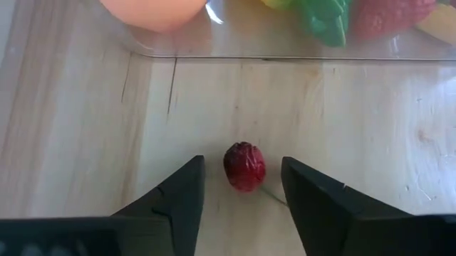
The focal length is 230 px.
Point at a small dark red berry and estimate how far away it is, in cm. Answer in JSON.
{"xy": [244, 166], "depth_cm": 9.3}
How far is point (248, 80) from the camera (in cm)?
11.8
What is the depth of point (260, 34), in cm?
12.2
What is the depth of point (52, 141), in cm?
10.6
